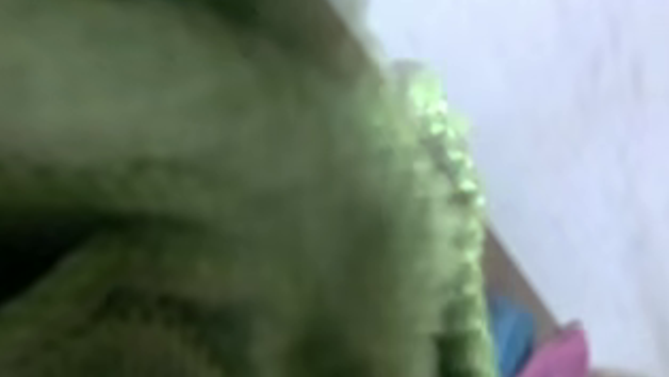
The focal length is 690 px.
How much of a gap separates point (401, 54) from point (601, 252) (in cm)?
40.7

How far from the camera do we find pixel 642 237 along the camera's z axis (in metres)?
0.713

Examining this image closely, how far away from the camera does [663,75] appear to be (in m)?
0.483

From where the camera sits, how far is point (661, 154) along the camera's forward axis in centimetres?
57.2

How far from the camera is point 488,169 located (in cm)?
61.5

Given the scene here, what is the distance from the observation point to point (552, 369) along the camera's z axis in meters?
0.582

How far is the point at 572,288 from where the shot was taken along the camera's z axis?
86.2cm

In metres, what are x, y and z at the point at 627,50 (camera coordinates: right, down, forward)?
(0.199, -0.094, 0.463)

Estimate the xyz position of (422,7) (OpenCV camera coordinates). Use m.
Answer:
(0.056, -0.113, 0.441)

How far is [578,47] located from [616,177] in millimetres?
189

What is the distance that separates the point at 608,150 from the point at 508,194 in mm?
111

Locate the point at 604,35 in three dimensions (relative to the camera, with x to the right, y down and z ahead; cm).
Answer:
(17.8, -10.1, 45.2)

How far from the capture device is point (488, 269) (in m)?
0.675

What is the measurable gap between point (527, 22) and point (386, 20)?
9.1 cm

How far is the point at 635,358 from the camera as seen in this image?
114.2cm

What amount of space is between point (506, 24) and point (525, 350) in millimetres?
298

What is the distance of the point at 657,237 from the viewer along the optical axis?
71.0cm

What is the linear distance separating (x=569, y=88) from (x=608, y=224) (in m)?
0.245
